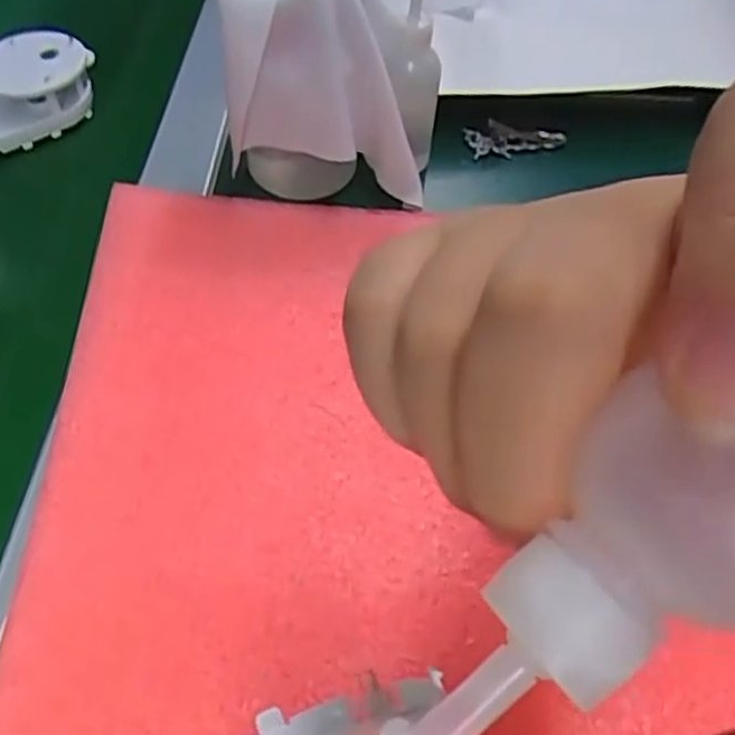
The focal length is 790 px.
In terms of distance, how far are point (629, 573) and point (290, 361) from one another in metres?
0.253

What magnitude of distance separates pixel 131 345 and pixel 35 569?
0.334ft

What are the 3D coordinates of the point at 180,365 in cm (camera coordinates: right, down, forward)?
(-7.9, -0.1, 33.3)

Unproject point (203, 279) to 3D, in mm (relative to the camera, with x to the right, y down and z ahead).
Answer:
(-75, -41, 360)

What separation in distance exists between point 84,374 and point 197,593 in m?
0.107

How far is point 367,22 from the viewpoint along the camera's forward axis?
36.1 cm

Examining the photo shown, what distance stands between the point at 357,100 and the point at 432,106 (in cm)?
5.9

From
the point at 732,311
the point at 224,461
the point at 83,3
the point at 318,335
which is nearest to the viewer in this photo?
the point at 732,311

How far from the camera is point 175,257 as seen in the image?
36.5cm

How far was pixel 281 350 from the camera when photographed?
0.342 meters

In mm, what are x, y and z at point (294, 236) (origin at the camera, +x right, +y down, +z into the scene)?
(-35, -63, 381)

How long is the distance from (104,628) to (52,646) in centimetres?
1.7

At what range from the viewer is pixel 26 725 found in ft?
0.813

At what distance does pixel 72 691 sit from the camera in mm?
256

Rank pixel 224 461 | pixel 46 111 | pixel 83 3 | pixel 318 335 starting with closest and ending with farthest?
1. pixel 224 461
2. pixel 318 335
3. pixel 46 111
4. pixel 83 3

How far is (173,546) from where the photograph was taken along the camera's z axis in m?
0.290

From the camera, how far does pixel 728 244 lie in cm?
8.6

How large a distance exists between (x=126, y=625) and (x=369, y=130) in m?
0.247

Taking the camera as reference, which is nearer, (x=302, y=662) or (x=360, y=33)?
(x=302, y=662)

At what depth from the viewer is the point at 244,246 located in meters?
0.374

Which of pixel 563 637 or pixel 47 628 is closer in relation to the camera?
pixel 563 637

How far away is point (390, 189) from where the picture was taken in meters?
0.406

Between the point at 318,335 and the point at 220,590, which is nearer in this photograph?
the point at 220,590
